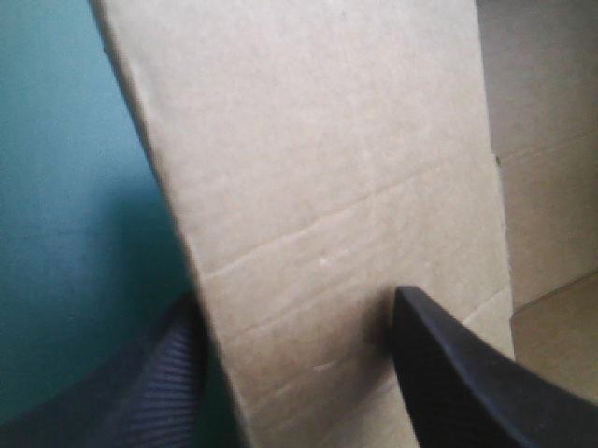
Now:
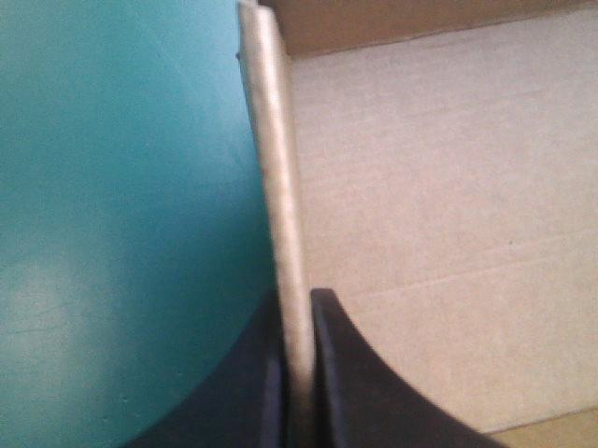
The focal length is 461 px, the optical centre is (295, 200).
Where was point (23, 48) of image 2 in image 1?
out of view
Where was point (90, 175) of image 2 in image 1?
out of view
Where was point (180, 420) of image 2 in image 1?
on the gripper
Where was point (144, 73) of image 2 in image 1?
out of view
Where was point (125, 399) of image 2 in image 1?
out of view
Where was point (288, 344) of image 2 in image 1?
moved
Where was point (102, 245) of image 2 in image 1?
out of view
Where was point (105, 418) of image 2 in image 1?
out of view
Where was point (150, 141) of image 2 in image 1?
out of view
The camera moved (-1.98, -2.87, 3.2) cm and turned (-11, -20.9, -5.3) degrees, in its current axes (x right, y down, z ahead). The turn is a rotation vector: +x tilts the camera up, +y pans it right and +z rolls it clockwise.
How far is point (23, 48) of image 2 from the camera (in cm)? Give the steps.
Match in image 1: out of view, so can't triangulate
Estimated depth ≈ 24.4 cm
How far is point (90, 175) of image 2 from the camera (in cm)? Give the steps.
Match in image 1: out of view, so can't triangulate
Estimated depth ≈ 24.5 cm
